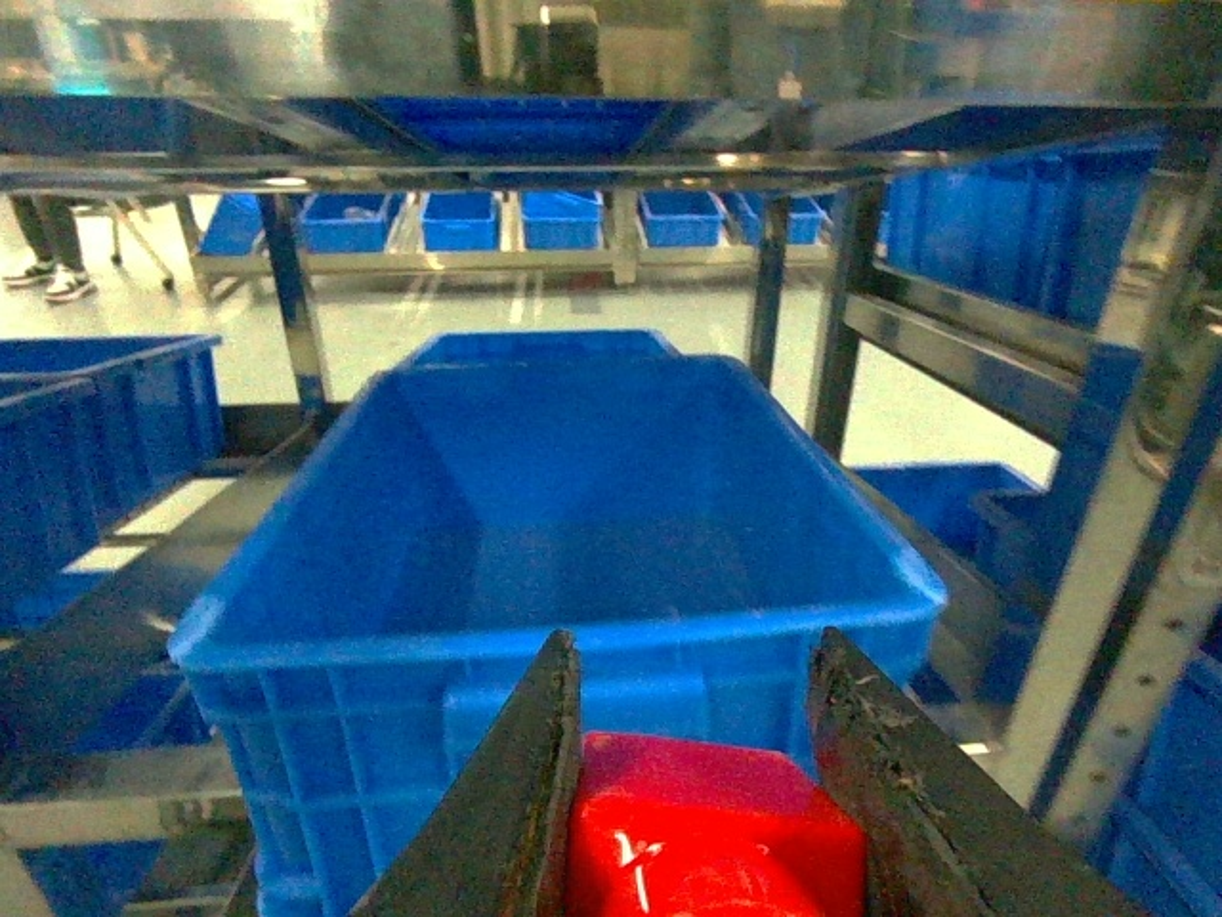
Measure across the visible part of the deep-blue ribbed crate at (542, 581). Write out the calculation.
Actual span ≈ 34.6 cm
Endpoints: (189, 686), (855, 489)
Span in the image = √((855 - 189)² + (686 - 489)²) = 695 px
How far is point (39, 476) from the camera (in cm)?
70.7
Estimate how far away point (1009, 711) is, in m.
0.533
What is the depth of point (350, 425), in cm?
56.4
